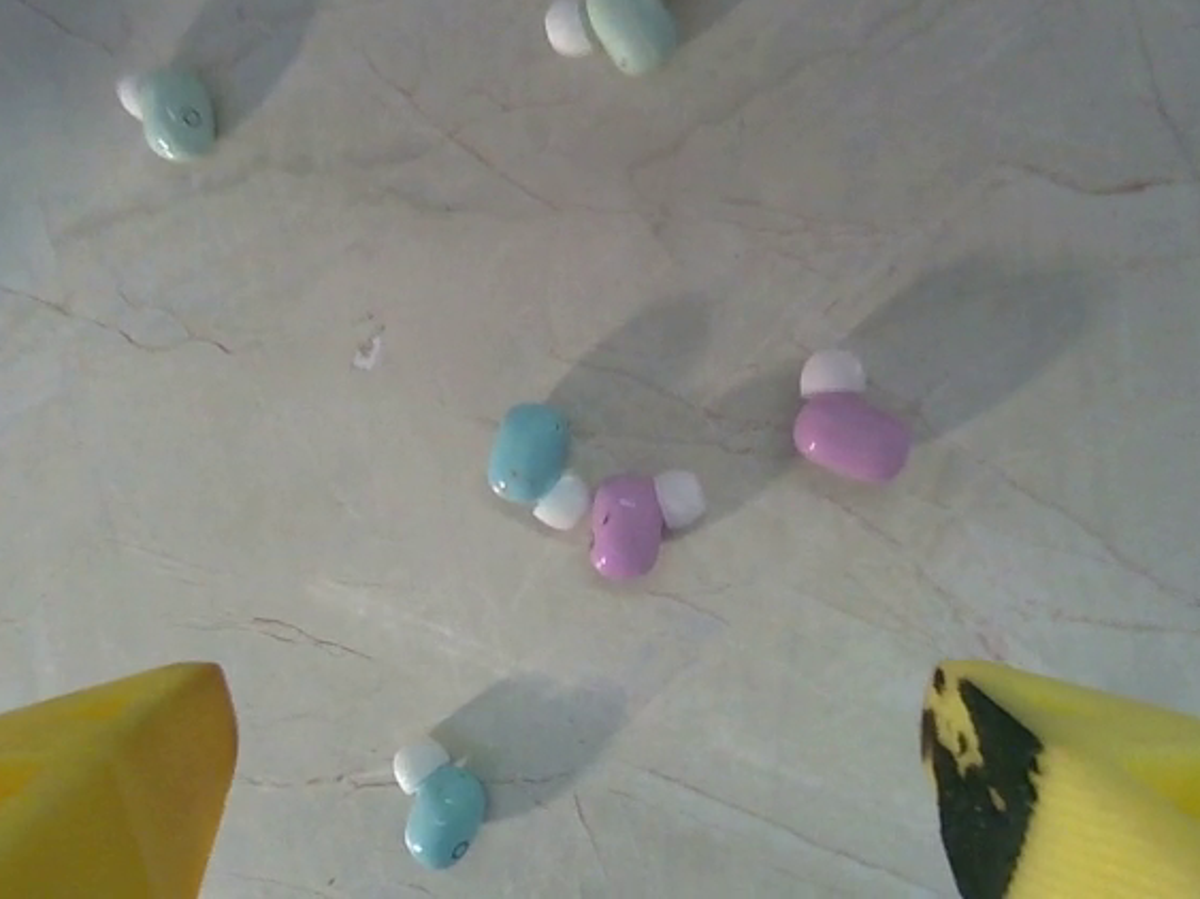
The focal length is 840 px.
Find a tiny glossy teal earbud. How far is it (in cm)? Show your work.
Pixel: (173, 105)
Endpoints: (153, 74), (195, 157)
Size in the image = √((195 − 153)² + (157 − 74)²) = 93 px
Physical size ≈ 2.2 cm
Distance = focal length × physical size ÷ size in the image = 840 × 2.2 ÷ 93 = 19.9 cm
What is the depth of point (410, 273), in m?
0.193
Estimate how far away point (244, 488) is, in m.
0.205
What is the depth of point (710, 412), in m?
0.176
